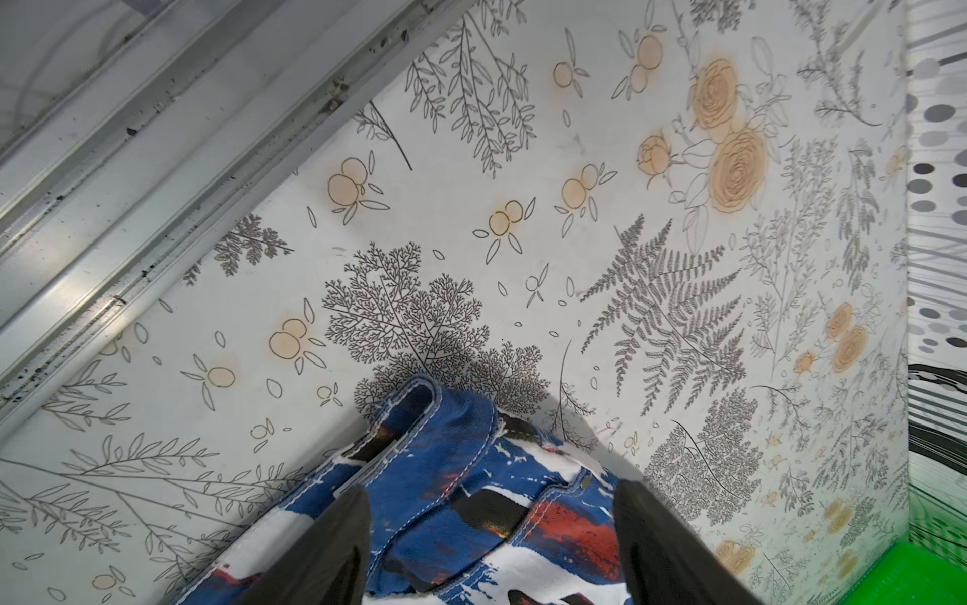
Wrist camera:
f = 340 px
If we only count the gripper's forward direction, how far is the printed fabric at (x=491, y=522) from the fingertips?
about 2.1 inches

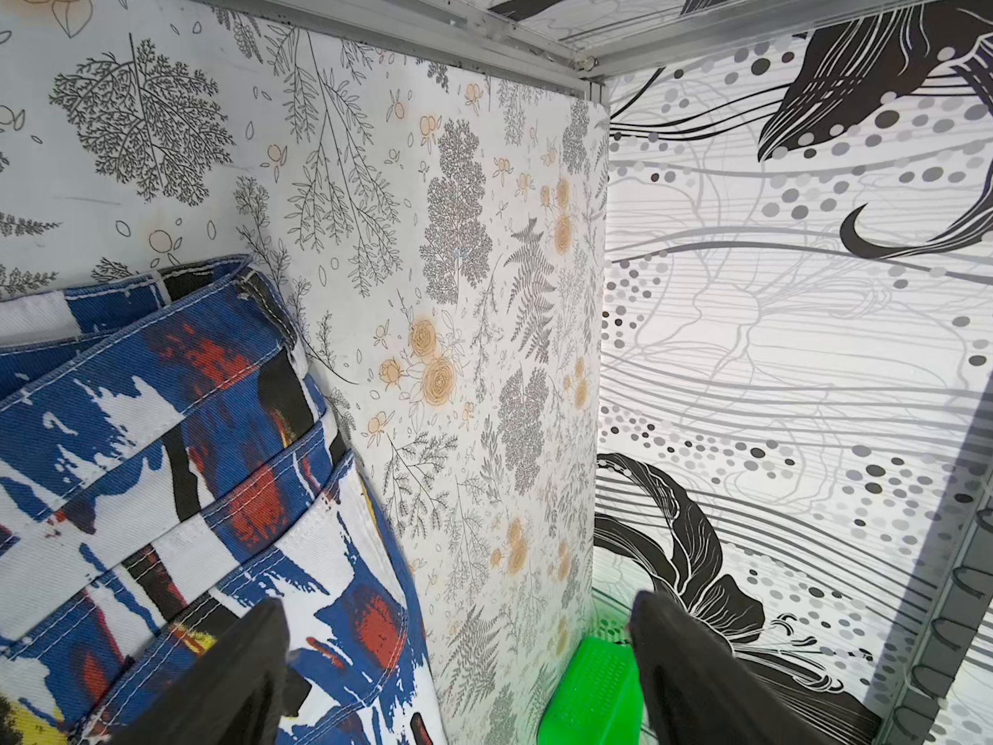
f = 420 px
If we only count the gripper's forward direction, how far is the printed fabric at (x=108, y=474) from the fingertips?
about 2.9 inches

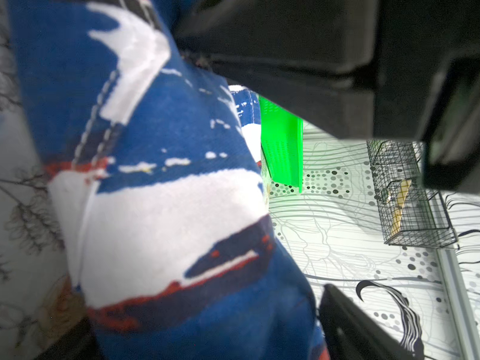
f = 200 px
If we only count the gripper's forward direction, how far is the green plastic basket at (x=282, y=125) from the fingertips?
about 14.8 inches

